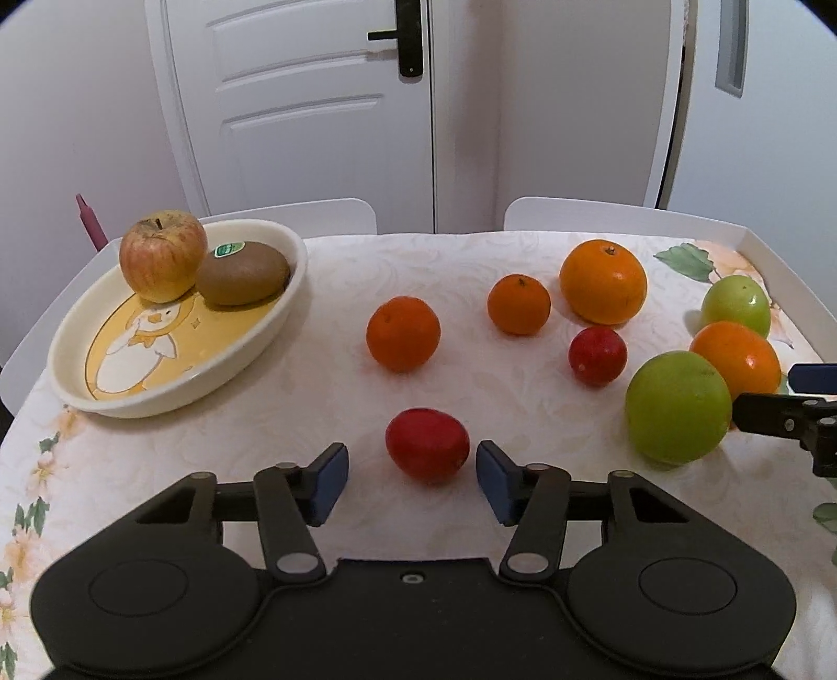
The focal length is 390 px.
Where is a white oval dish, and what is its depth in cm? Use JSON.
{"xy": [94, 308], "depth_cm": 23.1}
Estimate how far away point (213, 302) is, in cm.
23.4
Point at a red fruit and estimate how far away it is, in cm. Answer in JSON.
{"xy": [428, 442], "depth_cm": 14.8}
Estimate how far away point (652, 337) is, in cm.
21.9
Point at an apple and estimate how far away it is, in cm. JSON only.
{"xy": [163, 249], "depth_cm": 21.5}
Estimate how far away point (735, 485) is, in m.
0.140
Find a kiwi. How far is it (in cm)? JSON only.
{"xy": [245, 272], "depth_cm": 22.2}
